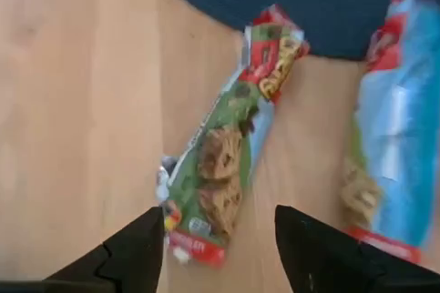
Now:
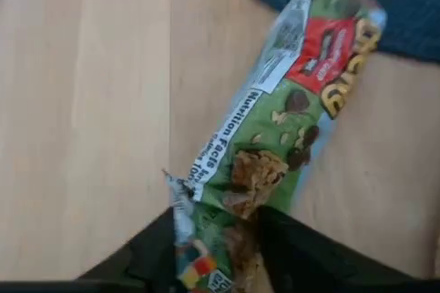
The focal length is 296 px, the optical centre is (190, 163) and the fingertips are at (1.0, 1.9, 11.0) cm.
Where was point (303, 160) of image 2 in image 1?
[248, 127]
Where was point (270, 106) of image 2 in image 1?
[227, 97]
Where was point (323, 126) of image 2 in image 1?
[262, 106]
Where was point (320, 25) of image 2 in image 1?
[259, 45]
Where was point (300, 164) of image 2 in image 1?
[247, 130]
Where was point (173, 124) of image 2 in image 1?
[165, 114]
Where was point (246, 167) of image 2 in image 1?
[213, 139]
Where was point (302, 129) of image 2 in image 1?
[247, 108]
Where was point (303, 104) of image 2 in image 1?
[246, 91]
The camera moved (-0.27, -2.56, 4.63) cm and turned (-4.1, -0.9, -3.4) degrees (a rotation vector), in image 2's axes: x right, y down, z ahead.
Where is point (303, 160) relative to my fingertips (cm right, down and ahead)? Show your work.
Match in image 1: (248, 127)
Lens distortion: small
Corrected for the turn = (248, 127) rotated by (4.1, 0.9, 3.4) degrees = (256, 109)
Shift in y = 109 - 160 = -51 px
Pixels from centre = 109 - 163 = -54 px
Depth = (focal length * move down - pixels from centre * move ahead) / shift = (296 * (-2.56) - (-54) * 4.63) / (-51) = (-757.76 - (-250.02)) / (-51) = -507.74 / (-51) = 10.0 cm
Right of the camera = (x - centre x) * depth / focal length = (303 - 190) * 10.0 / 296 = 3.8 cm
Down from the camera = (y - centre y) * depth / focal length = (160 - 163) * 10.0 / 296 = -0.1 cm
Offset = (right, down, depth) - fingertips = (3.8, -0.1, 10.0) - (1.0, 1.9, 11.0) = (2.8, -2.0, -1.0) cm
Is that point where the fingertips would close? no
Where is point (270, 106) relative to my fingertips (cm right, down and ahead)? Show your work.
Match in image 1: (227, 97)
Lens distortion: small
Corrected for the turn = (227, 97) rotated by (4.1, 0.9, 3.4) degrees = (237, 77)
Shift in x = 237 - 270 = -33 px
Pixels from centre = 237 - 190 = 47 px
Depth = (focal length * move right - pixels from centre * move ahead) / shift = (296 * (-0.27) - 47 * 4.63) / (-33) = (-79.92 - 217.61) / (-33) = -297.53 / (-33) = 9.0 cm
Right of the camera = (x - centre x) * depth / focal length = (270 - 190) * 9.0 / 296 = 2.4 cm
Down from the camera = (y - centre y) * depth / focal length = (106 - 163) * 9.0 / 296 = -1.7 cm
Offset = (right, down, depth) - fingertips = (2.4, -1.7, 9.0) - (1.0, 1.9, 11.0) = (1.4, -3.6, -2.0) cm
Is that point where the fingertips would close? no
